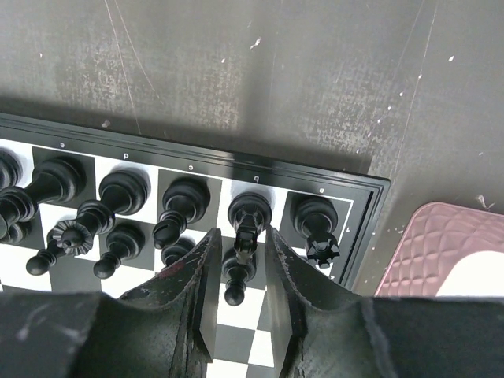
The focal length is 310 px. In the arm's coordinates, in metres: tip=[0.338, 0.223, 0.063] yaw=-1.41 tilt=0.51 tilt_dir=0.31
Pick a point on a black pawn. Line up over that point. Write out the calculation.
Black pawn: at (124, 242)
Spot straight below the gripper: (244, 233)
Offset right in the image ≈ -0.071 m
Offset up in the image ≈ -0.019 m
Image right, in the arm's axes = (cos(yaw), sin(yaw)) = (cos(-1.41), sin(-1.41)) = (0.160, -0.987)
Image up, in the arm's axes = (-sin(yaw), cos(yaw)) = (0.987, 0.160)
Move = offset right · image right + offset up · image up = -0.071 · (0.160, -0.987) + (-0.019) · (0.987, 0.160) = (-0.030, 0.067) m
New position = tip + move = (0.338, 0.223) + (-0.030, 0.067) = (0.308, 0.290) m
Distance to move = √((-0.030)² + 0.067²) = 0.073 m
Already lined up (within 0.02 m)? 0.073 ≥ 0.02, so no
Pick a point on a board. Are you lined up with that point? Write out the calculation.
Board: at (244, 353)
Spot straight below the gripper: (244, 233)
Offset right in the image ≈ -0.003 m
Offset up in the image ≈ -0.117 m
Image right, in the arm's axes = (cos(yaw), sin(yaw)) = (cos(-1.41), sin(-1.41)) = (0.160, -0.987)
Image up, in the arm's axes = (-sin(yaw), cos(yaw)) = (0.987, 0.160)
Move = offset right · image right + offset up · image up = -0.003 · (0.160, -0.987) + (-0.117) · (0.987, 0.160) = (-0.116, -0.016) m
New position = tip + move = (0.338, 0.223) + (-0.116, -0.016) = (0.222, 0.207) m
Distance to move = √((-0.116)² + (-0.016)²) = 0.117 m
Lined up (within 0.02 m)? 0.117 ≥ 0.02, so no
